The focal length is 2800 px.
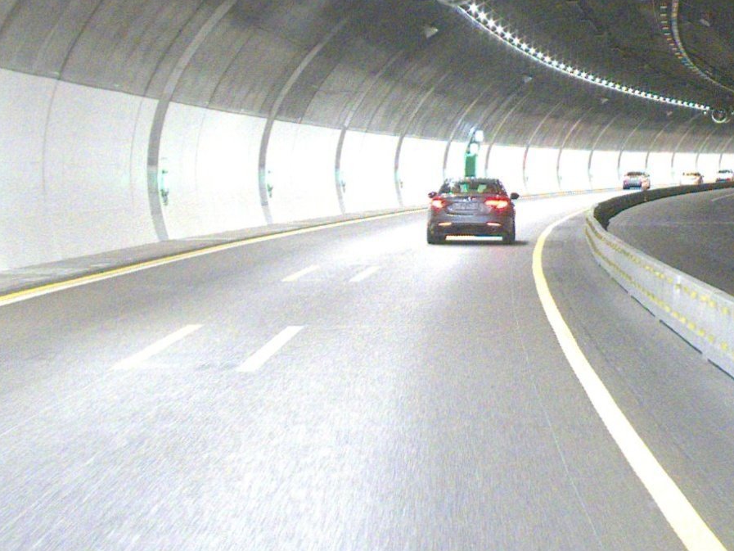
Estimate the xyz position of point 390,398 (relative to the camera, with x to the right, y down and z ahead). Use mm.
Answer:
(156, 800, 18478)

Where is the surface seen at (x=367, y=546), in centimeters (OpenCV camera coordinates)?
(1, 108, 1130)

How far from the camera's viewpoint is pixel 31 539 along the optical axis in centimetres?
1147

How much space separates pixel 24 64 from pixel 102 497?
29.2 metres

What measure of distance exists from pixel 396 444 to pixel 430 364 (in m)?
6.23

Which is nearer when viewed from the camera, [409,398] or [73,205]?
[409,398]

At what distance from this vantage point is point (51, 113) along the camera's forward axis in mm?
44982

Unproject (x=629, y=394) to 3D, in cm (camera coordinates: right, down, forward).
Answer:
(177, 80, 1888)

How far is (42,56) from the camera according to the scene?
140 ft

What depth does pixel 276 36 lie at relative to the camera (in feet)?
222

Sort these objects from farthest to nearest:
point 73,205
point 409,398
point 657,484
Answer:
point 73,205 > point 409,398 > point 657,484

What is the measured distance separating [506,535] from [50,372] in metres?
9.40

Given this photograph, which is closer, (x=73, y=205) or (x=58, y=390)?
(x=58, y=390)

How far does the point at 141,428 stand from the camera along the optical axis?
16291 mm

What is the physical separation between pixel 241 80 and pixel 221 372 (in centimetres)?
4683

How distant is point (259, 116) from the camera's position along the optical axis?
238ft

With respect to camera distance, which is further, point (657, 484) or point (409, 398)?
point (409, 398)

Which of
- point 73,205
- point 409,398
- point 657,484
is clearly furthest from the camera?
point 73,205

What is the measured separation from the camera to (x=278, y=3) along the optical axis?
6341 cm

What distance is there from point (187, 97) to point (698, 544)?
48.5 m

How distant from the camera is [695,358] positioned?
74.1ft

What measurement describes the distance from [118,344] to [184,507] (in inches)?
443

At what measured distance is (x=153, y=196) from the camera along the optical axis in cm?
5642
